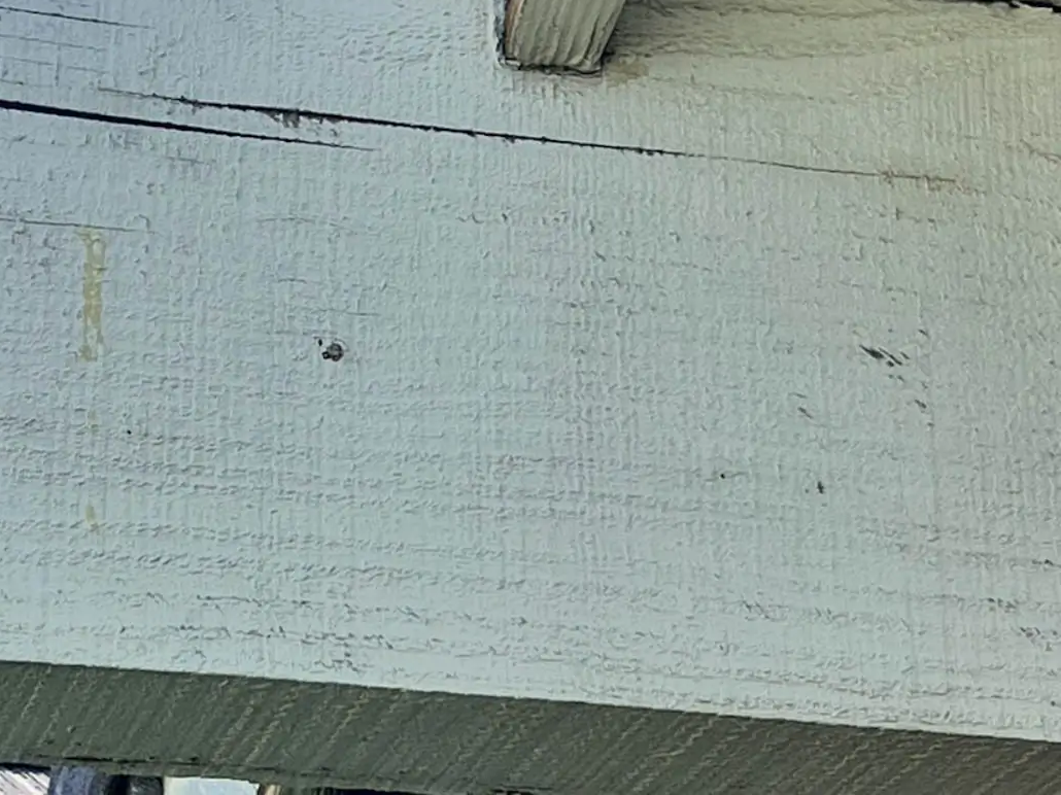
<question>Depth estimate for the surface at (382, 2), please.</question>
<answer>approx. 115.9 cm</answer>
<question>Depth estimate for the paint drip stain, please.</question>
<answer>approx. 108.2 cm</answer>
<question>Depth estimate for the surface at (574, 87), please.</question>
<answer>approx. 115.4 cm</answer>
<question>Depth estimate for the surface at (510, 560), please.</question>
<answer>approx. 106.7 cm</answer>
